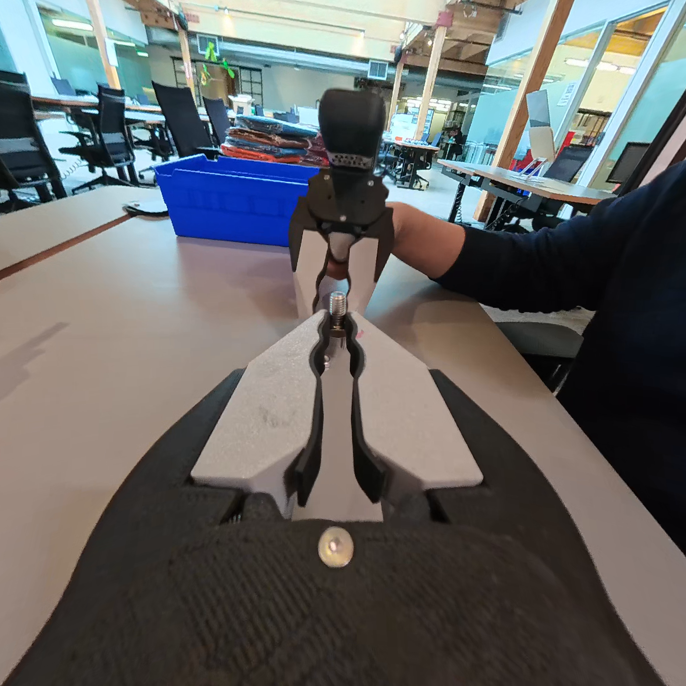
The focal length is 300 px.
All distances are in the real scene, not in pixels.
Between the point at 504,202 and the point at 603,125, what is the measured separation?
3055 mm

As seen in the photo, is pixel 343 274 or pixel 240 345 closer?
pixel 240 345

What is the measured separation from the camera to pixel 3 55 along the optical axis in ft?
14.90

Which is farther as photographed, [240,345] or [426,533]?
[240,345]

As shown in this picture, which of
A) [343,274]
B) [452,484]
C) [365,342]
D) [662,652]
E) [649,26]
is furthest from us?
[649,26]

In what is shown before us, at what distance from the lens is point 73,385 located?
22.2cm

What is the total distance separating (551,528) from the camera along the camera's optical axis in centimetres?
5.7

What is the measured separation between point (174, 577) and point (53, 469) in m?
0.20

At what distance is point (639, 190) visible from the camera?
0.32 m

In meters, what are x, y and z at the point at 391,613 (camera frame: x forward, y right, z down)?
(0.043, 0.007, 0.039)

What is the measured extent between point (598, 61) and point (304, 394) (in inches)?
242.34

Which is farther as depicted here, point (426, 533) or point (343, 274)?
point (343, 274)

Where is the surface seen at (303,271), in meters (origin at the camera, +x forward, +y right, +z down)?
(0.264, -0.036, -0.065)

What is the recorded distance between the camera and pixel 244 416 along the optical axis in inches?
3.09

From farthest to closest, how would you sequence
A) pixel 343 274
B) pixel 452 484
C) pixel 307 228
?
1. pixel 343 274
2. pixel 307 228
3. pixel 452 484

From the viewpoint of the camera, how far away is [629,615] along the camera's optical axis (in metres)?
0.15

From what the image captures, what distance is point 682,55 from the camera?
317.9 cm

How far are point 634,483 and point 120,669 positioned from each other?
36.5 centimetres

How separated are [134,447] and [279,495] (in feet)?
0.56

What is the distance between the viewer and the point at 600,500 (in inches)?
7.81

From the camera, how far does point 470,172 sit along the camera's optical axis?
271.7 cm

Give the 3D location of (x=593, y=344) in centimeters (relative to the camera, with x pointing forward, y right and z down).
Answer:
(32.6, 27.2, 0.1)
